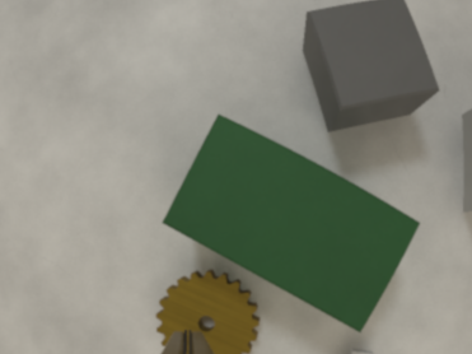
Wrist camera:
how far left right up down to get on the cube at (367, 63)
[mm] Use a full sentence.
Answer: To point right at the cube at (367, 63), I need to shift 73 mm right and 104 mm up.
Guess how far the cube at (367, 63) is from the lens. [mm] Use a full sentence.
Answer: In this image, the depth of the cube at (367, 63) is roughly 147 mm.
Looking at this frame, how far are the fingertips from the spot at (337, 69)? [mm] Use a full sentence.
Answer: The spot at (337, 69) lies roughly 122 mm from the fingertips.
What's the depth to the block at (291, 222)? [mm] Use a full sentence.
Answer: Relative to the camera, the block at (291, 222) sits at a depth of 147 mm.
